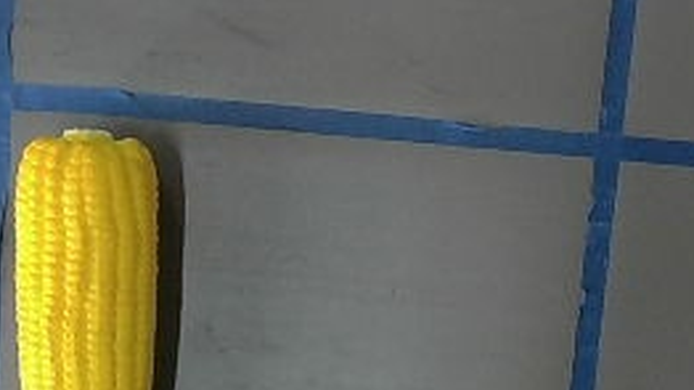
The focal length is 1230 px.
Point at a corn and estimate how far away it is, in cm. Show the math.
Location: (83, 184)
Edges: (19, 368), (149, 368)
Size in the image = 149 − 19 = 130 px
True size ≈ 4.7 cm
Depth = focal length × true size ÷ size in the image = 1230 × 4.7 ÷ 130 = 44.5 cm
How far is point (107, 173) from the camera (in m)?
0.446
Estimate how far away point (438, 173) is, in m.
0.482
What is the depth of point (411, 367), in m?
0.491
